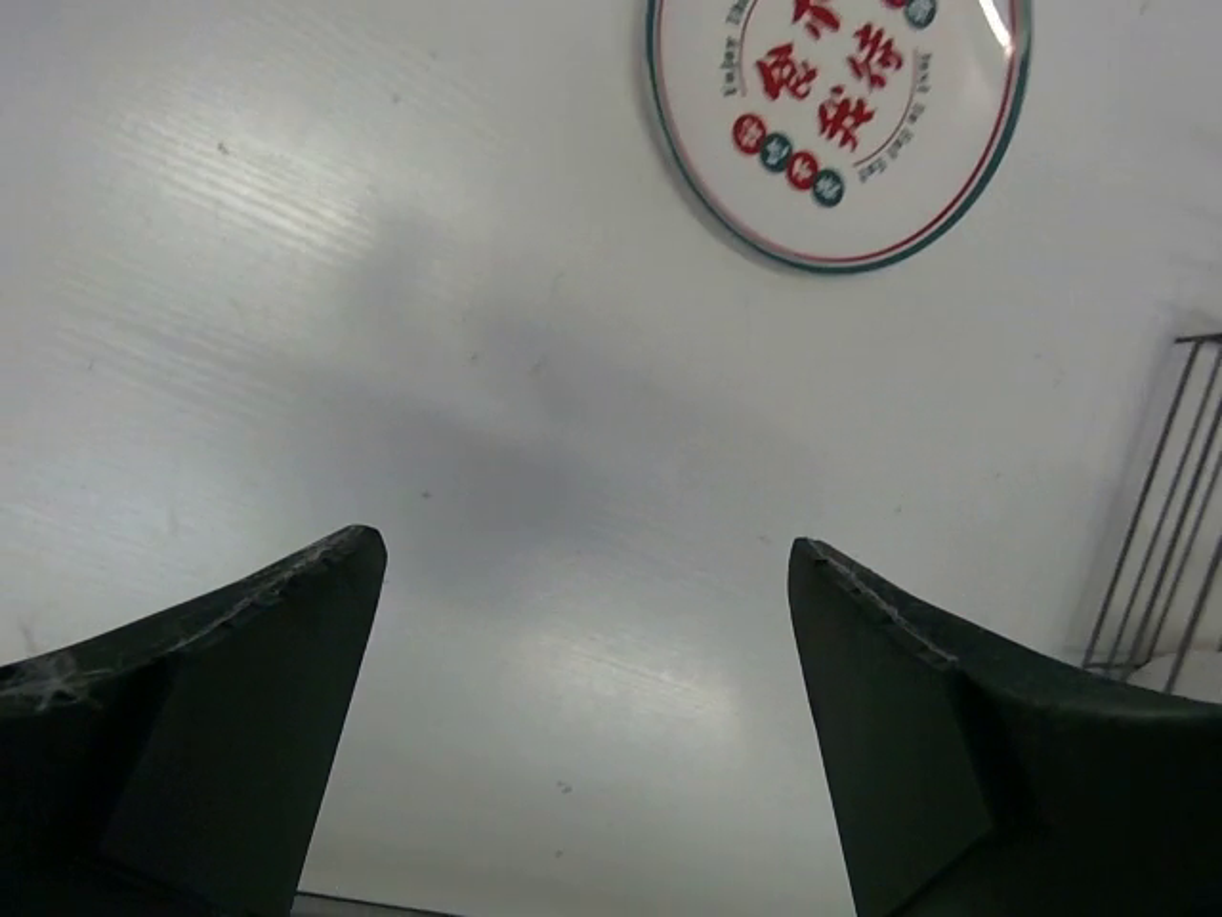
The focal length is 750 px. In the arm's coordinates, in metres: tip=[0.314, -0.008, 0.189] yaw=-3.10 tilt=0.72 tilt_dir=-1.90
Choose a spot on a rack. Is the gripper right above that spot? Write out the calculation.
Rack: at (1156, 516)
Going straight down, the gripper lands at: (471, 413)
Offset right in the image ≈ 0.400 m
Offset up in the image ≈ -0.078 m
Image right, in the arm's axes = (cos(yaw), sin(yaw)) = (cos(-3.10), sin(-3.10)) = (-0.999, -0.042)
Image up, in the arm's axes = (-sin(yaw), cos(yaw)) = (0.042, -0.999)
Move = offset right * image right + offset up * image up = 0.400 * (-0.999, -0.042) + (-0.078) * (0.042, -0.999) = (-0.403, 0.061) m
New position = tip + move = (0.314, -0.008) + (-0.403, 0.061) = (-0.089, 0.053) m
Length of the move = sqrt((-0.403)^2 + 0.061^2) = 0.408 m
Lined up (within 0.02 m)? 0.408 >= 0.02, so no
